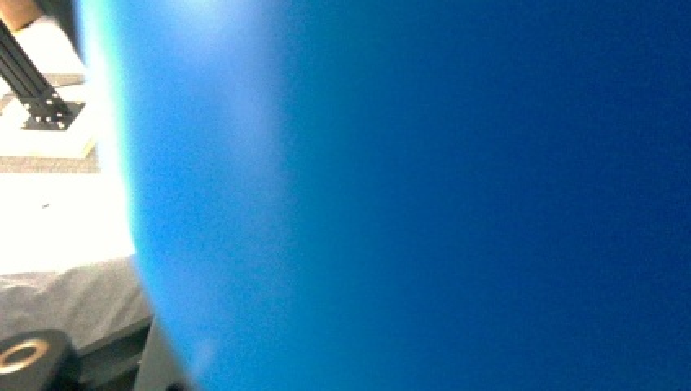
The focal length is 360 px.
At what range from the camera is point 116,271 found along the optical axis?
321mm

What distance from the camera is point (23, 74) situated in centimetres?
107.8

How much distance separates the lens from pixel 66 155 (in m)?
1.039

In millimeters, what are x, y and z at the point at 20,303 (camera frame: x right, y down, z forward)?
(-264, 89, 286)

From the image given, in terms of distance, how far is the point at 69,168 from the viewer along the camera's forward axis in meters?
1.019

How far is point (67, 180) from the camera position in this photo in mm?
989

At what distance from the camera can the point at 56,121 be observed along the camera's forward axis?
1130mm

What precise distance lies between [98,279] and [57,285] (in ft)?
0.097

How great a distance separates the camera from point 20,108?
115.7cm

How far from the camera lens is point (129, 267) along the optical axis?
32.5cm

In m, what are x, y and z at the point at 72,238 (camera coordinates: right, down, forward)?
(-0.668, 0.107, 0.862)

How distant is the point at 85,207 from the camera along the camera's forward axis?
0.931 meters

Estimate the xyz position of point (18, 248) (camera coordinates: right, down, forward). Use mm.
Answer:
(-765, 126, 826)
